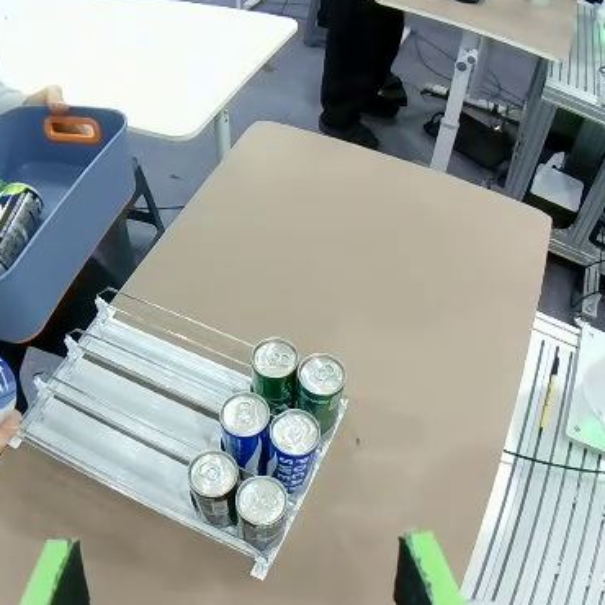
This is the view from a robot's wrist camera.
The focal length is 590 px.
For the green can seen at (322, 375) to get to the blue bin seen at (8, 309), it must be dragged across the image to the left.
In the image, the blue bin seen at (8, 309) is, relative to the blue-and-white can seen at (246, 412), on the left.
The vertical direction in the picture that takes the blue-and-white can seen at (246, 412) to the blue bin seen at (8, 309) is up.
